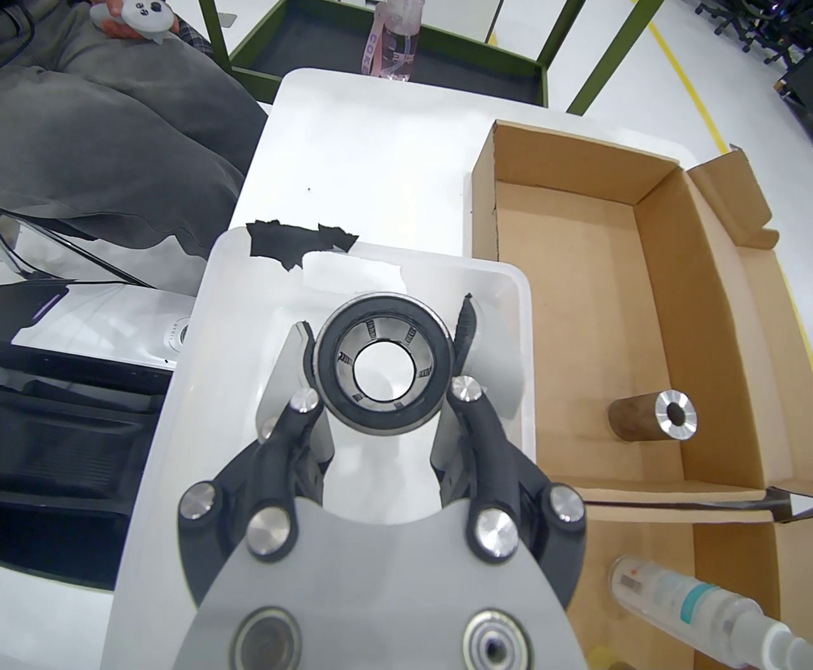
Input: Depth of the cardboard box from the viewer in m? A rough figure will do. Leave out the unit.
Output: 0.32
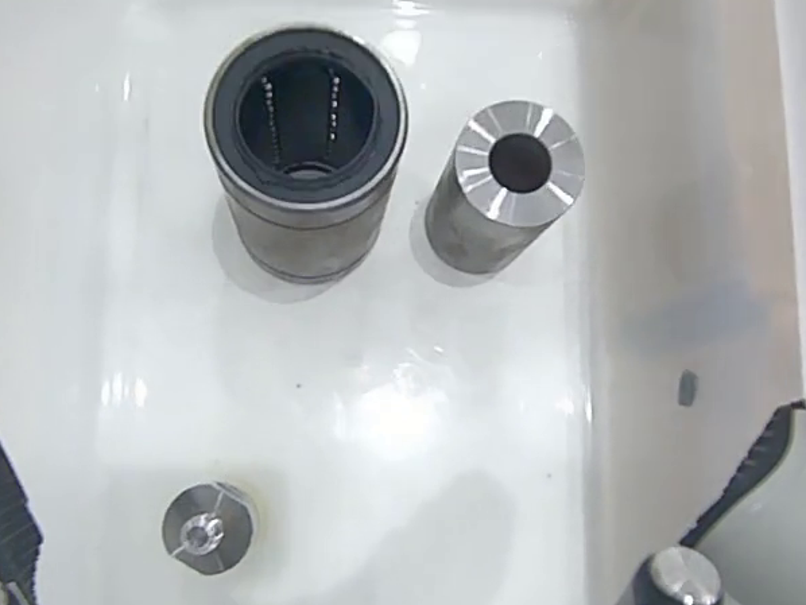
Input: Depth of the small silver stud from the viewer in m? A rough figure will do. Leave out the unit.
Output: 0.17
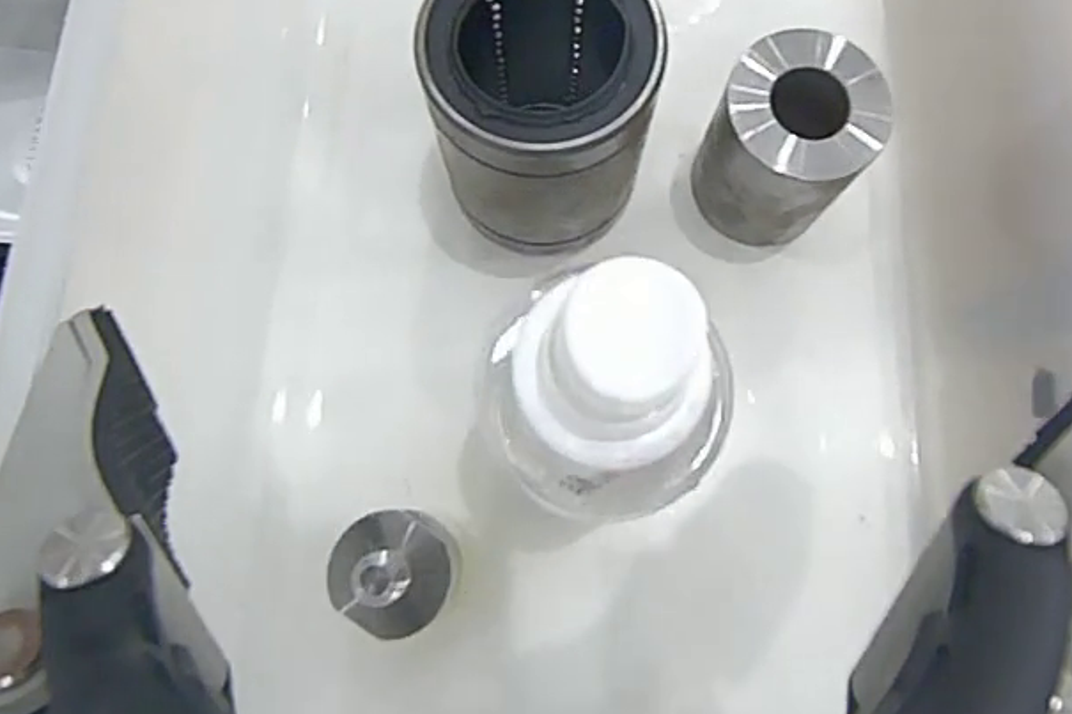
Input: Depth of the small metal stud from the viewer in m? A rough figure will do. Leave out the unit.
Output: 0.16
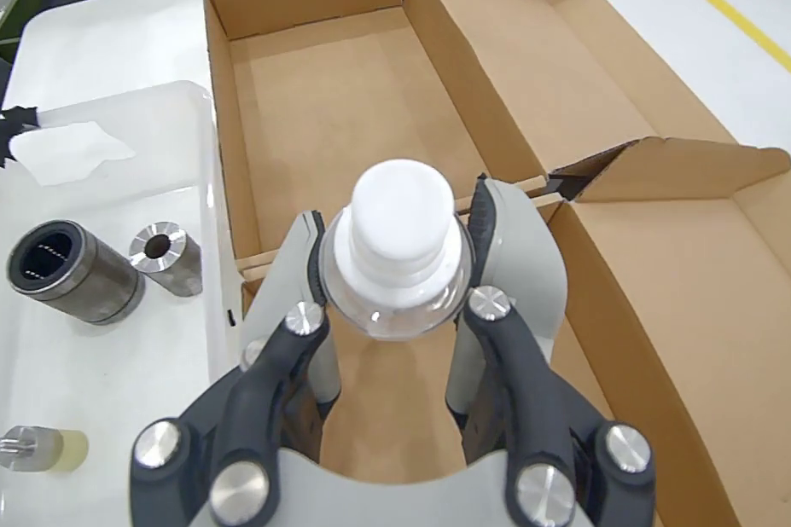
Input: Depth of the dark linear bearing from the viewer in m? A rough figure will do. Leave out the unit.
Output: 0.24
